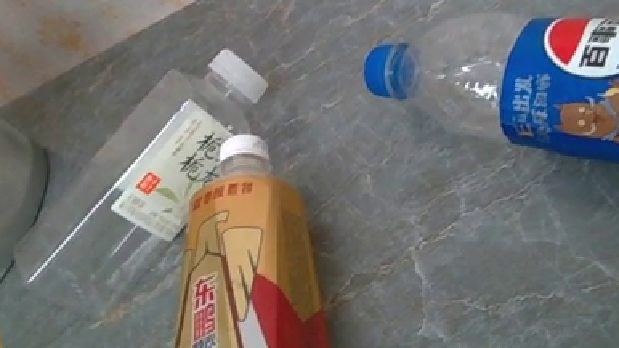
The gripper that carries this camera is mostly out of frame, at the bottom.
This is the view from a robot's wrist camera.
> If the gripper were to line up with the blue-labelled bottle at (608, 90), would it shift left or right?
right
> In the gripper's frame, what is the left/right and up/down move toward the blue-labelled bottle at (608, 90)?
11.7 cm to the right and 2.8 cm down
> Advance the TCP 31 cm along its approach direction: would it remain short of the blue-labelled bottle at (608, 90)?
no
